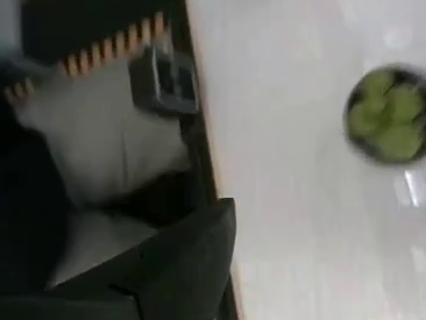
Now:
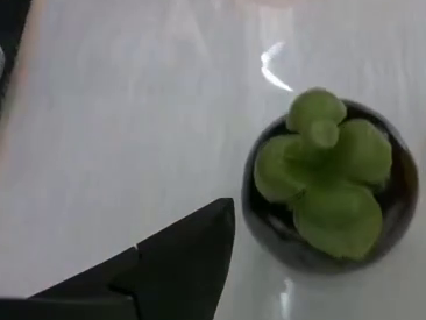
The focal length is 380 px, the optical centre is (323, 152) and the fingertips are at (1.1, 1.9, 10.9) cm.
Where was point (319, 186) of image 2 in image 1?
[381, 127]
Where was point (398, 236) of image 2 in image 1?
out of view
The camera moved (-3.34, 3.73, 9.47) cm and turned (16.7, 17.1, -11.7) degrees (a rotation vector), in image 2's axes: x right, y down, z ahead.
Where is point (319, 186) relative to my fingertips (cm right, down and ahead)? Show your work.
Match in image 1: (381, 127)
Lens distortion: small
Without the rotation = (381, 127) rotated by (-16.7, -17.1, 11.7) degrees = (259, 240)
Disparity in x = 259 - 319 = -60 px
Pixels from centre = 259 - 323 = -64 px
Depth = (focal length * move right - pixels from centre * move ahead) / disparity = (380 * (-3.34) - (-64) * 9.47) / (-60) = (-1269.2 - (-606.08)) / (-60) = -663.12 / (-60) = 11.1 cm
Right of the camera = (x - centre x) * depth / focal length = (319 - 323) * 11.1 / 380 = -0.1 cm
Down from the camera = (y - centre y) * depth / focal length = (186 - 152) * 11.1 / 380 = 1.0 cm
From the fingertips = (right, down, depth) - fingertips = (-0.1, 1.0, 11.1) - (1.1, 1.9, 10.9) = (-1.2, -0.9, 0.2) cm
Between the fingers? yes
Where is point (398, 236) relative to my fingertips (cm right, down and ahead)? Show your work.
Match in image 1: out of view, so can't triangulate
Estimated depth: about 13.5 cm
Right of the camera = (x - centre x) * depth / focal length = (398 - 323) * 13.5 / 380 = 2.7 cm
Down from the camera = (y - centre y) * depth / focal length = (236 - 152) * 13.5 / 380 = 3.0 cm
From the fingertips = (right, down, depth) - fingertips = (2.7, 3.0, 13.5) - (1.1, 1.9, 10.9) = (1.6, 1.1, 2.6) cm
Between the fingers? no
